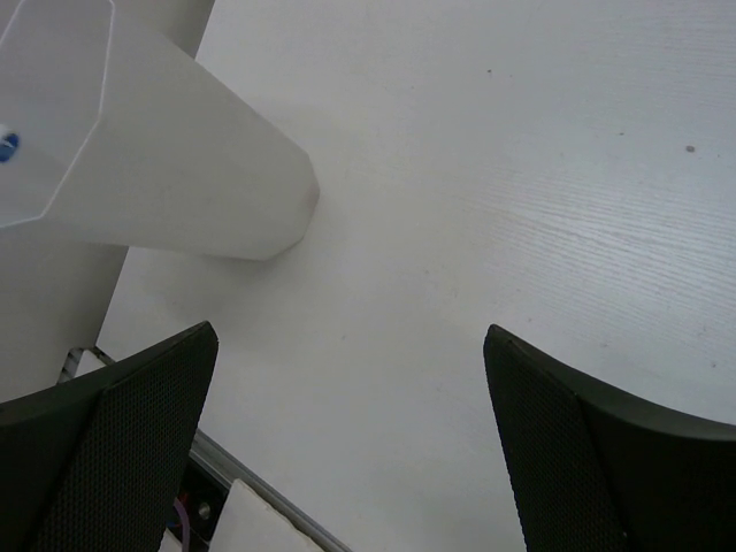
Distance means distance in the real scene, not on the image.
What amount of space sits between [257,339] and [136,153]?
0.988 ft

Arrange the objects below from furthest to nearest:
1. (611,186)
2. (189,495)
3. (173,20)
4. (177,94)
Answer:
(173,20)
(189,495)
(611,186)
(177,94)

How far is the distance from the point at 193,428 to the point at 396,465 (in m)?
0.376

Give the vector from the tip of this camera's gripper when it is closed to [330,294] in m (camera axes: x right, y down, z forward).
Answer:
(-0.038, -0.002, 0.386)

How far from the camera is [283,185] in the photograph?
503 mm

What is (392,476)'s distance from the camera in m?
0.465

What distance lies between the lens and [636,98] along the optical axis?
1.323 ft

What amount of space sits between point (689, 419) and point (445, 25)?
53.9cm

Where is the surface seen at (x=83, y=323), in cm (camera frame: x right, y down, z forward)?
(-49.7, 7.1, 77.9)

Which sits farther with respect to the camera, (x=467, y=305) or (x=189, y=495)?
(x=189, y=495)

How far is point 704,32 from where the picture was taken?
1.262ft

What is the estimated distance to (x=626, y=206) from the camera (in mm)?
395

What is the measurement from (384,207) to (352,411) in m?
0.232

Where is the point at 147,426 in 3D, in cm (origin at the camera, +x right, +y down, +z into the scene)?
(-5.1, 3.3, 10.4)

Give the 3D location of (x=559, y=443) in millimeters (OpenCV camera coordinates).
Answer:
(39, 33, 91)

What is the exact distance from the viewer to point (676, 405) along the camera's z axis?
1.170 ft

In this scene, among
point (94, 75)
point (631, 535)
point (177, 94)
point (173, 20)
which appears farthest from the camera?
point (173, 20)

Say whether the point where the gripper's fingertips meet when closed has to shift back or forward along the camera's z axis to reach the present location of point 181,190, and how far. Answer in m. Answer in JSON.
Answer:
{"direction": "forward", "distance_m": 0.237}

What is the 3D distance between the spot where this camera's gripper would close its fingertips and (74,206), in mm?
286

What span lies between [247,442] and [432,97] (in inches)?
18.58

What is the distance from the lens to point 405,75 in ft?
1.735

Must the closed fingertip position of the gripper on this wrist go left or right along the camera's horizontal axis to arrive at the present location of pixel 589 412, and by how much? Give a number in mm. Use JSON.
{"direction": "right", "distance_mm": 46}

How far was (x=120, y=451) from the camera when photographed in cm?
9.3

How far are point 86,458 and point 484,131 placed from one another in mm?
466

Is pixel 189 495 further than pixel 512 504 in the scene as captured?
Yes

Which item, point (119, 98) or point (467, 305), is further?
point (467, 305)

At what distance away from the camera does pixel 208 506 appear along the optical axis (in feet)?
1.875
